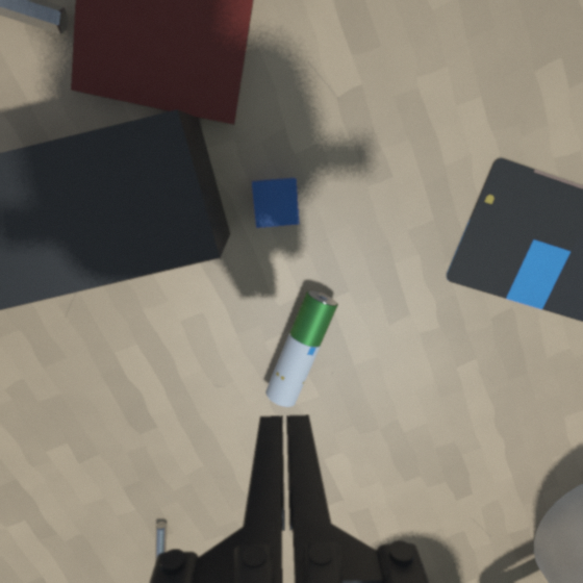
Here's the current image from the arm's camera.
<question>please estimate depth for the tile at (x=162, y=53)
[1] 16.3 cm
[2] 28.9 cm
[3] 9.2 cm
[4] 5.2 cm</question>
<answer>[1]</answer>
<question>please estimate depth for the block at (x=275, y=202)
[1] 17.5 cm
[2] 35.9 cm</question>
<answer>[1]</answer>
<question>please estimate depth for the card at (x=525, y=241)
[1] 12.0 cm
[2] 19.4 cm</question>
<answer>[2]</answer>
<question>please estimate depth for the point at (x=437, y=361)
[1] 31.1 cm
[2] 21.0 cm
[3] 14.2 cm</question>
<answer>[2]</answer>
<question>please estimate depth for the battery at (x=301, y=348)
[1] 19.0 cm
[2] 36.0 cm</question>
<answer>[1]</answer>
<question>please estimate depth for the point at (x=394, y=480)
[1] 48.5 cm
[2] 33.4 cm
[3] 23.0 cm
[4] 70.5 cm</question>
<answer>[3]</answer>
